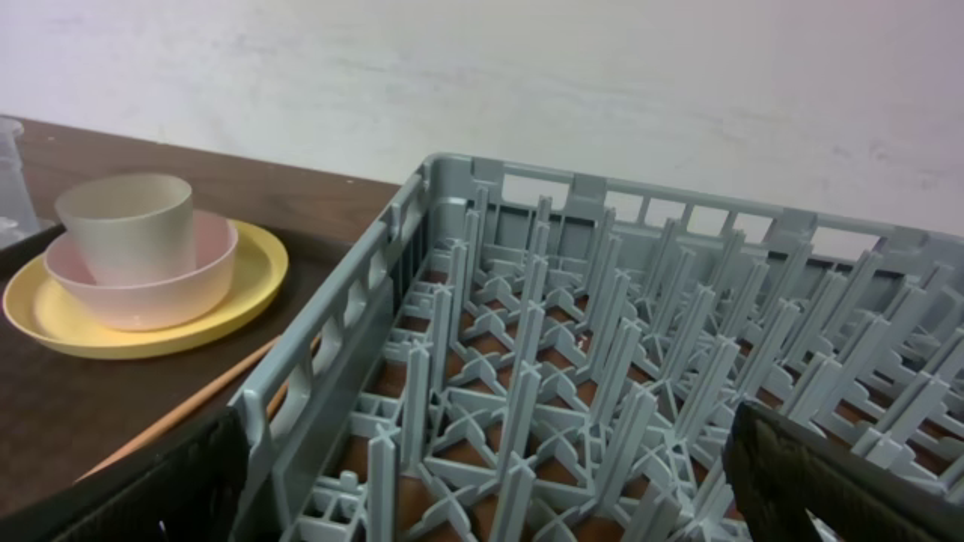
> gap between jaw tips and the pale pink bowl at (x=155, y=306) (centimetres)?
31.4
> if the hand moves 10 centimetres straight ahead, does it still fall short of the white cup
Yes.
> For alignment with the white cup, would you move the gripper left or right?
left
